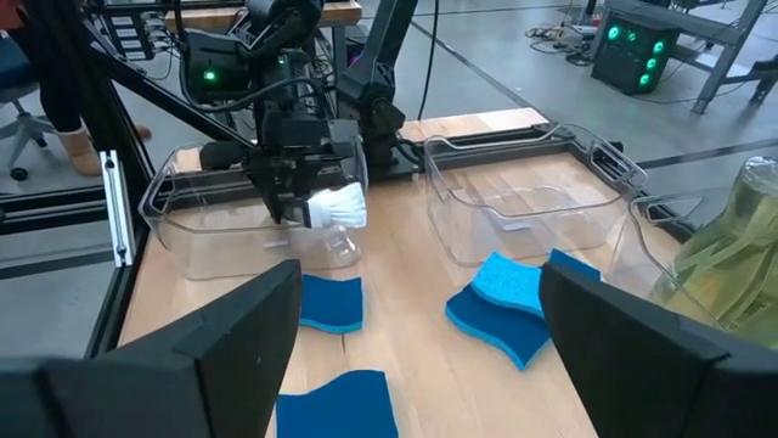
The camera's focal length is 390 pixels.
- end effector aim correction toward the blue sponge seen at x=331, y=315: left 7.3 centimetres, down 19.9 centimetres
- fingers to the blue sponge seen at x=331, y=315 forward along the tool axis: 27.1 centimetres
